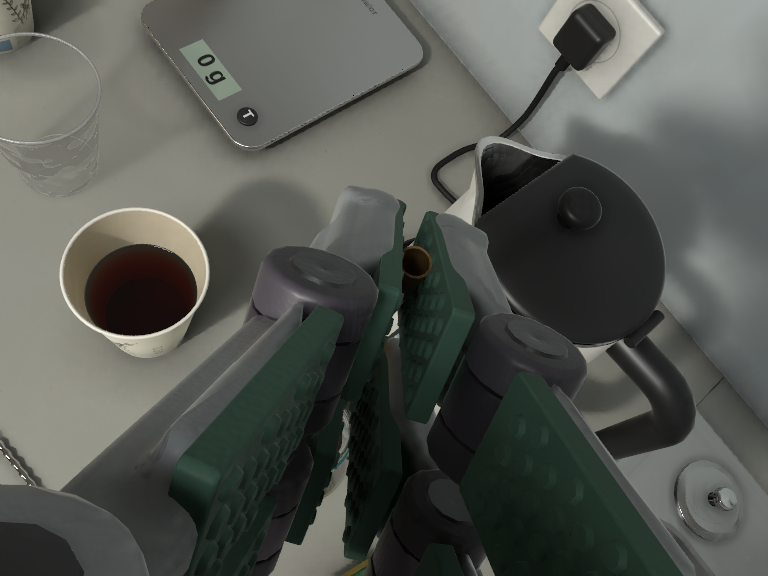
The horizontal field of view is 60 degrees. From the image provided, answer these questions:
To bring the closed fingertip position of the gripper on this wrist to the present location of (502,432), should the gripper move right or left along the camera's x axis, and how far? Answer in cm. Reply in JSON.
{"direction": "right", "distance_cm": 1.7}

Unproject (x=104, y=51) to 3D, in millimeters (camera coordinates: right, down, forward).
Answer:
(-245, -207, 581)

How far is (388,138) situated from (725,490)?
16.86 inches

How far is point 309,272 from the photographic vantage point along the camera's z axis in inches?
3.27

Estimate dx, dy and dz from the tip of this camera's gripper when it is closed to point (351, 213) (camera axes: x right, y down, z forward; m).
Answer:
(-0.004, -0.024, -0.013)

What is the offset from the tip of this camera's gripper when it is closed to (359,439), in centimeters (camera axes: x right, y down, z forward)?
(-0.3, 1.8, 0.2)

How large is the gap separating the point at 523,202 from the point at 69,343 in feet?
1.138

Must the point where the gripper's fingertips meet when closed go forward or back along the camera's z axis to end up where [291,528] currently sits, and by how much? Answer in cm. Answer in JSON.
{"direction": "back", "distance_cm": 1.9}

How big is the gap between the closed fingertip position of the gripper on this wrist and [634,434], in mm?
336

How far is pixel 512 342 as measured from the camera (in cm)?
8.7

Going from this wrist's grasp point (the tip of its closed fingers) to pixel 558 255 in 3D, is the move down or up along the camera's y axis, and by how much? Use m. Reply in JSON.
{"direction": "up", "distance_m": 0.029}

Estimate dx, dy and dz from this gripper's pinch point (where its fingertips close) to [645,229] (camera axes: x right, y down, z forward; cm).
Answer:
(15.4, -4.5, 25.7)

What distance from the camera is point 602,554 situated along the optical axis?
0.201 ft

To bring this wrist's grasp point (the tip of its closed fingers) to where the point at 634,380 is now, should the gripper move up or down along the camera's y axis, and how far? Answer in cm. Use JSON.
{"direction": "down", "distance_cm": 4.2}

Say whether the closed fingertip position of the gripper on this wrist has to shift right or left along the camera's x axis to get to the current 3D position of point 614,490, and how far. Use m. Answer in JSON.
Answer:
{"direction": "right", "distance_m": 0.025}

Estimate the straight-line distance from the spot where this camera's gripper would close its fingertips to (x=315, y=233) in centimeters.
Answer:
45.4

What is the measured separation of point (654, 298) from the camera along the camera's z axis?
14.73 inches

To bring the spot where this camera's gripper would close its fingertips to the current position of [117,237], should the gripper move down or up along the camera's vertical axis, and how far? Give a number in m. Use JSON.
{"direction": "up", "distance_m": 0.045}

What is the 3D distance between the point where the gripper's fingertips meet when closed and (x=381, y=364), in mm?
7

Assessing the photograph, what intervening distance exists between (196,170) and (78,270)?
6.64 inches
